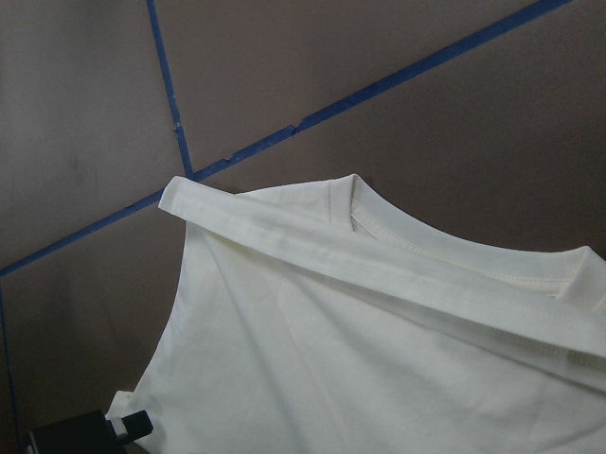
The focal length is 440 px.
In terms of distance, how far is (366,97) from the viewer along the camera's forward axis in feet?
1.141

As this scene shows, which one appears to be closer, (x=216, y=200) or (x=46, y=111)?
(x=216, y=200)

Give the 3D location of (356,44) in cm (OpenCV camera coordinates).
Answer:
(4.2, -14.6, 35.4)

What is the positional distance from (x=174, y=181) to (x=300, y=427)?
255mm

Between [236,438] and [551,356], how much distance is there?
0.868 feet

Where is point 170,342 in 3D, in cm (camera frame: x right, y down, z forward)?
(-13.2, 11.6, 43.4)

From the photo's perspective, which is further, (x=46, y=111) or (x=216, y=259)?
(x=46, y=111)

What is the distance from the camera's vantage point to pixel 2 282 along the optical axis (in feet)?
2.037

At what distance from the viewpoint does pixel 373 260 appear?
0.327m

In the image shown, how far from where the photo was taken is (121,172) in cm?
49.4

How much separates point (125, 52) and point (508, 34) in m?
0.405

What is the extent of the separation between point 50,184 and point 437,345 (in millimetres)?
515

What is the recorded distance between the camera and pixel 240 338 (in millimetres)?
390

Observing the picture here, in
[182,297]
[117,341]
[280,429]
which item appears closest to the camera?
[280,429]

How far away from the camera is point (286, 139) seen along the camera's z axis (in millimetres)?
382

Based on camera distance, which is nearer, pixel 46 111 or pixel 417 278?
pixel 417 278

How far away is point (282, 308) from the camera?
0.371 meters

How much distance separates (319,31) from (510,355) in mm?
290

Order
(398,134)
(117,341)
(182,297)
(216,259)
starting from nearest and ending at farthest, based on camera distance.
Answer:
(398,134) < (216,259) < (182,297) < (117,341)

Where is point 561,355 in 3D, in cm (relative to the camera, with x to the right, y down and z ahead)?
(15.8, 8.0, 26.8)

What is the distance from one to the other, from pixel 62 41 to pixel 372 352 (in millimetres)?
549

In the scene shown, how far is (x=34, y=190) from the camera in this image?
58.6 centimetres

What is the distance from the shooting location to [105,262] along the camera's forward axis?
504mm
